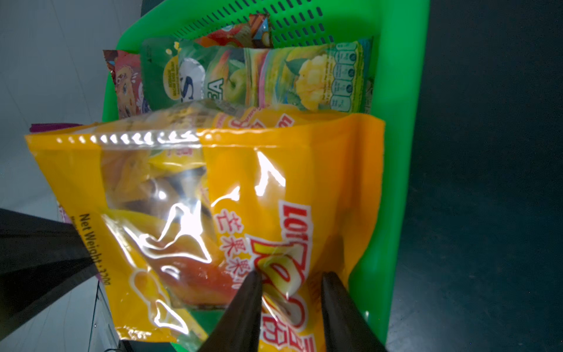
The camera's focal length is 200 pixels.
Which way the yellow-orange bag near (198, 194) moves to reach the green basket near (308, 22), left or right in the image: right.
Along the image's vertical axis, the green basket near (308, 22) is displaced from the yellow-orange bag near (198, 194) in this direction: up.
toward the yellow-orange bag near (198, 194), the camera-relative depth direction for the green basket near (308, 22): closer
